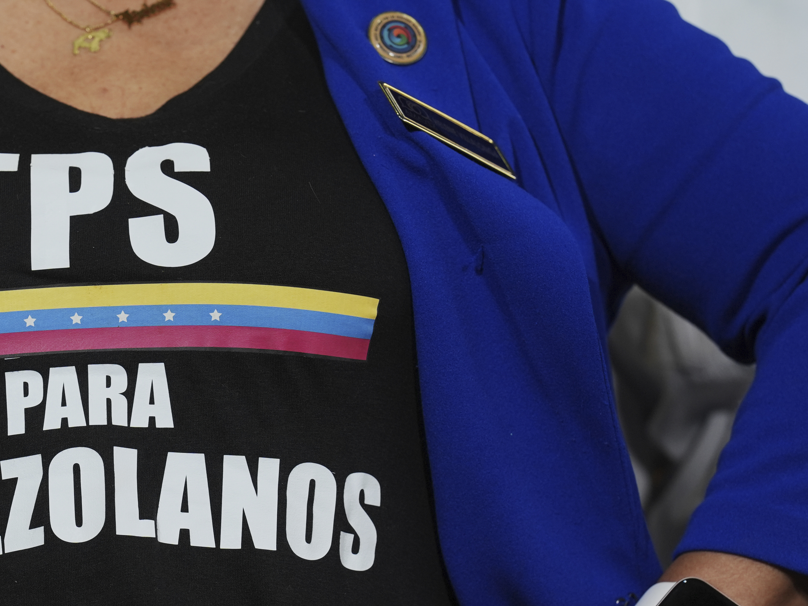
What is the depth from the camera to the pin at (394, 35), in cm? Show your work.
Edge pixels: (368, 38), (426, 38)
True size across the view: about 2.6 cm
Apparent size = 426 - 368 = 58 px
Focal length: about 5420 px
Distance = focal length * true size / apparent size = 5420 * 2.6 / 58 = 243.0 cm
